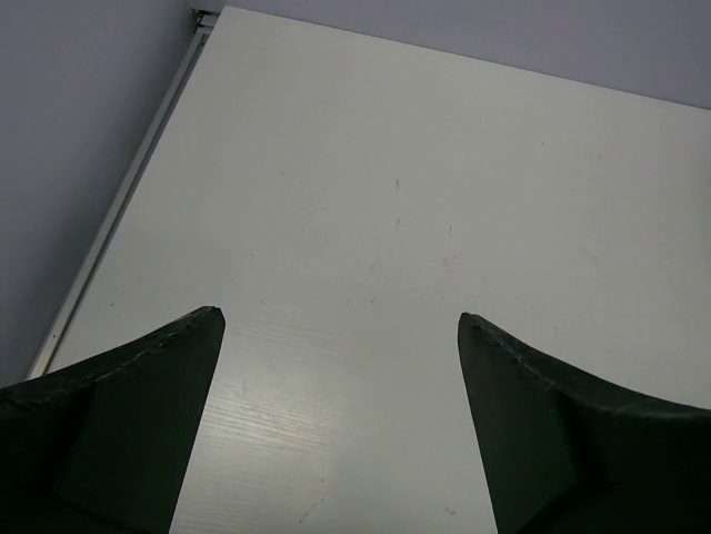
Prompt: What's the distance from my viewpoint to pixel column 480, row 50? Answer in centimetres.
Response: 65.0

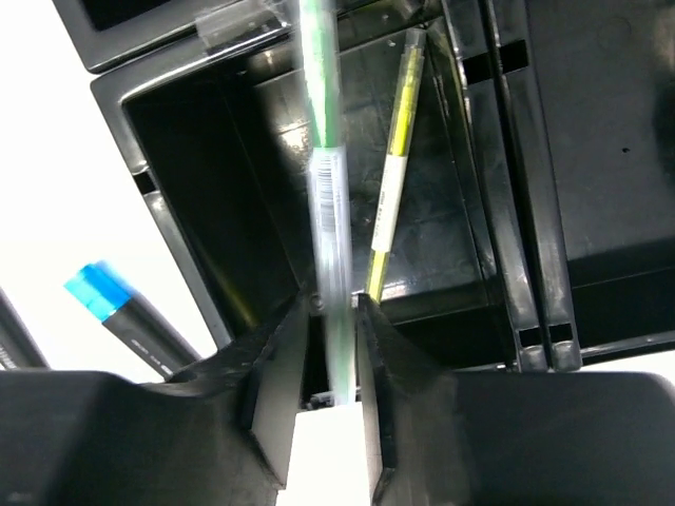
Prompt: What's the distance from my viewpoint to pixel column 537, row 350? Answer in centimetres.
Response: 14.2

